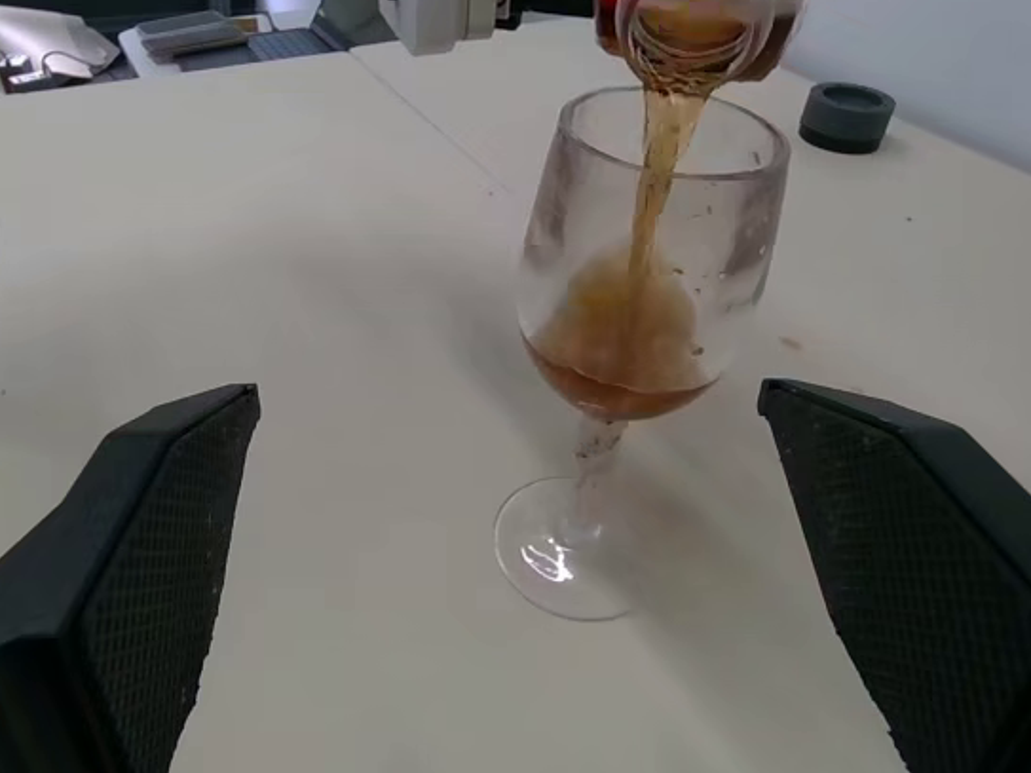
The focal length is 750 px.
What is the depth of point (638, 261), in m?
0.200
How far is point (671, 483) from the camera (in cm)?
32.1
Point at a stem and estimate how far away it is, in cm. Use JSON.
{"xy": [580, 527], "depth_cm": 30.1}
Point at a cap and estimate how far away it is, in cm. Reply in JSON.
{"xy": [849, 116], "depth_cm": 58.4}
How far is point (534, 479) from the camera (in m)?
0.322
